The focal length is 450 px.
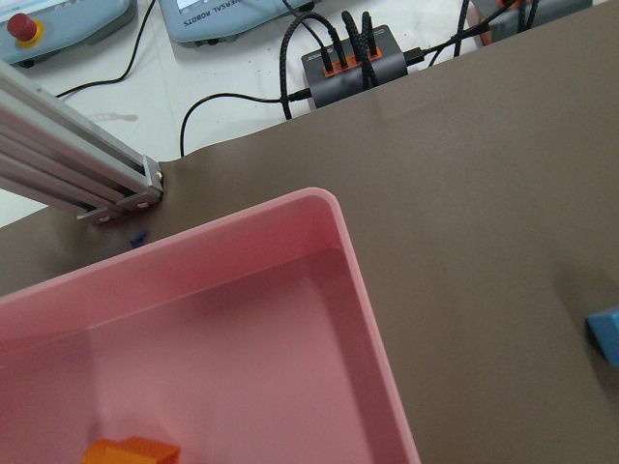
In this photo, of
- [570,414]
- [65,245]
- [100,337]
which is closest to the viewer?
[570,414]

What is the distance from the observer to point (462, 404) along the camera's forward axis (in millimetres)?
284

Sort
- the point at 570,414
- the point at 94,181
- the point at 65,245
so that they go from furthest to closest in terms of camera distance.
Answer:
the point at 65,245, the point at 94,181, the point at 570,414

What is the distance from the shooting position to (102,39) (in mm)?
541

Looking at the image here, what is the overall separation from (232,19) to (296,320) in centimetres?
33.3

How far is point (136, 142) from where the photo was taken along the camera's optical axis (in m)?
0.502

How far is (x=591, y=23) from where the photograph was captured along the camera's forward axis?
0.320 metres

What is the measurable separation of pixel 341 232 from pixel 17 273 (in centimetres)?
30.0

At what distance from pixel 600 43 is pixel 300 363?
1.017 feet

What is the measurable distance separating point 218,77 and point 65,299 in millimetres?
315

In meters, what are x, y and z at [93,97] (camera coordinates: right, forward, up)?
(-0.256, 0.527, 0.158)

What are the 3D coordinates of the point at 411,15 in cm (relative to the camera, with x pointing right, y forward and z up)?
(10.5, 46.6, 22.4)

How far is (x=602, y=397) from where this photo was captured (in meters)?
0.270

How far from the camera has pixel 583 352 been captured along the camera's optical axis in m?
0.277

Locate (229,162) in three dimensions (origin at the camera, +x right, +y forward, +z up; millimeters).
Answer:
(-64, 351, 53)

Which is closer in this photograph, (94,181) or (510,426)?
(510,426)

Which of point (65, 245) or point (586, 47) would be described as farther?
point (65, 245)

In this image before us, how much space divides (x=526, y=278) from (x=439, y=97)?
0.143 m

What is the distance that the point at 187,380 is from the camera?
1.051 feet

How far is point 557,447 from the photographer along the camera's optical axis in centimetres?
26.9

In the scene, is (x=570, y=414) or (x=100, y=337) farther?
(x=100, y=337)

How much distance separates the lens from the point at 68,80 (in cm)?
54.0

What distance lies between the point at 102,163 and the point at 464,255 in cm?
24.4
